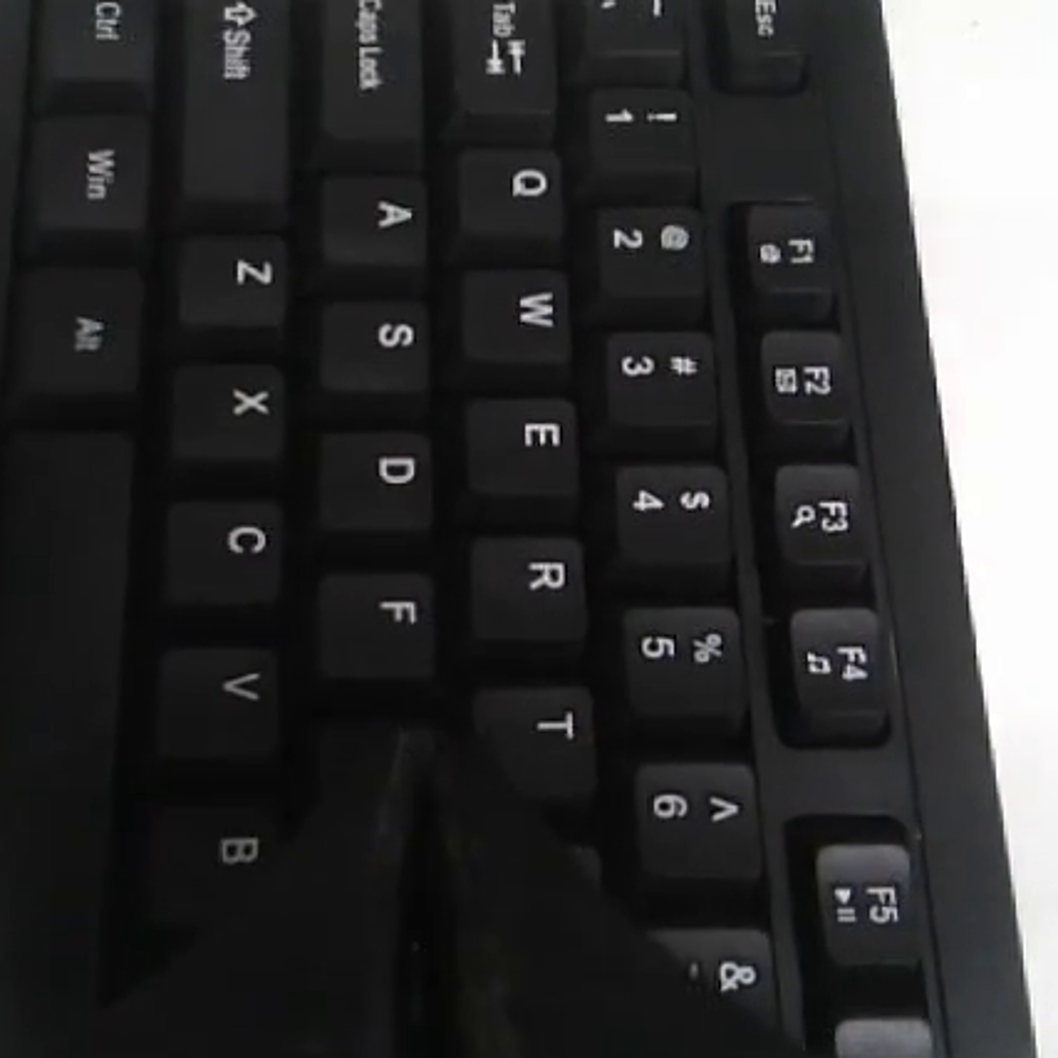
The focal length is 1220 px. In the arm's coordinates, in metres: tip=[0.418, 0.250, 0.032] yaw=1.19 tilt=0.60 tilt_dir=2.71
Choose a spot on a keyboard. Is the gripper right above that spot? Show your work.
Keyboard: pixel (402, 360)
Going straight down, the gripper lands at: (406, 880)
Error right in the picture ≈ -0.001 m
Error up in the picture ≈ 0.066 m
Picture right, in the arm's axes = (cos(yaw), sin(yaw)) = (cos(1.19), sin(1.19)) = (0.372, 0.928)
Picture up, in the arm's axes = (-sin(yaw), cos(yaw)) = (-0.928, 0.372)
Move = error right × picture right + error up × picture up = -0.001 × (0.372, 0.928) + 0.066 × (-0.928, 0.372) = (-0.062, 0.024) m
Goal = tip + move = (0.418, 0.250) + (-0.062, 0.024) = (0.356, 0.274) m
Length of the move = √((-0.062)² + 0.024²) = 0.066 m
Lined up (within 0.02 m)? 0.066 ≥ 0.02, so no
